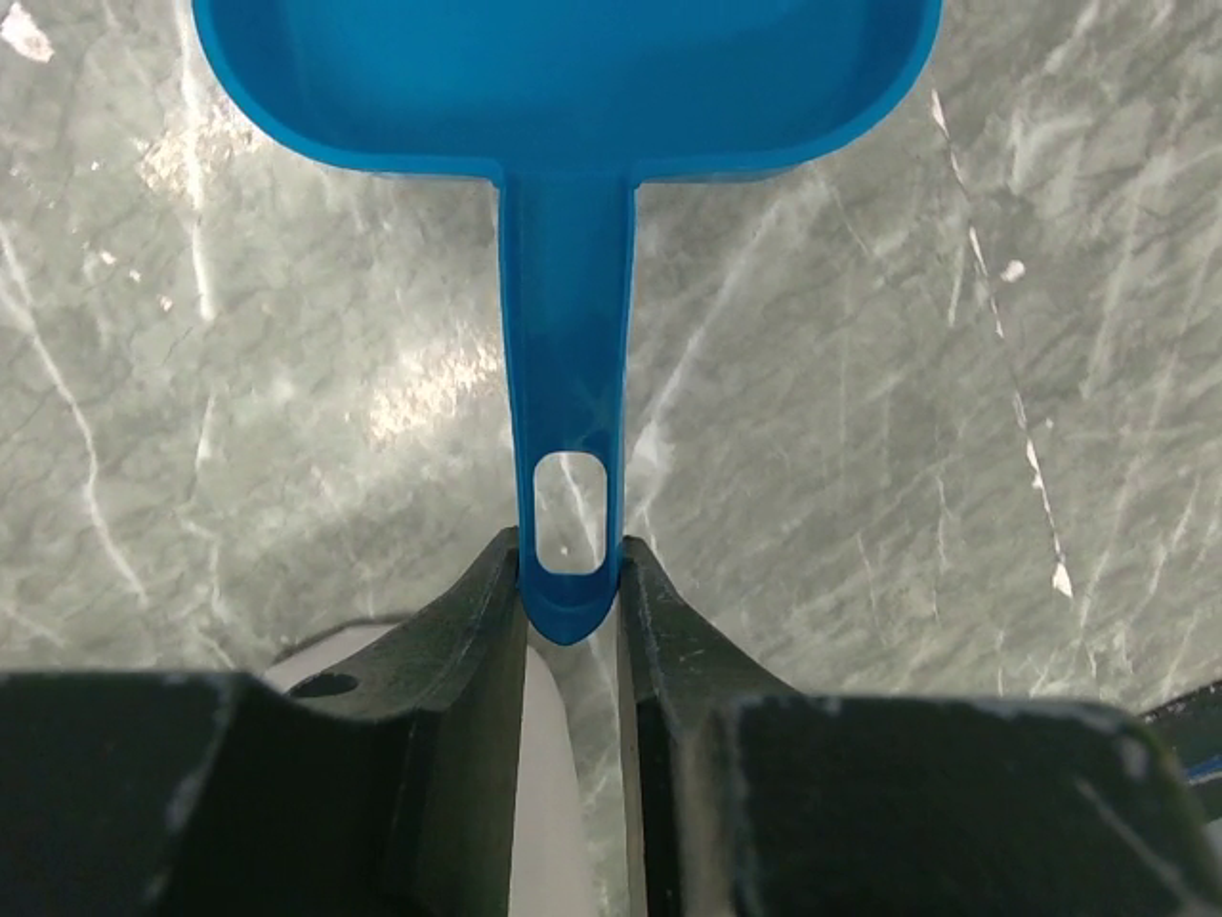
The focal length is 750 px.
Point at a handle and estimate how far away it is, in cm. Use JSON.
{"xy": [566, 228], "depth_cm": 11.0}
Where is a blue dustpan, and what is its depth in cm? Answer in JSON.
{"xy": [569, 104], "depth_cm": 12.4}
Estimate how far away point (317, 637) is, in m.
0.258
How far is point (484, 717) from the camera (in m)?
0.076
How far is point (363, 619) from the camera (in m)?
0.256
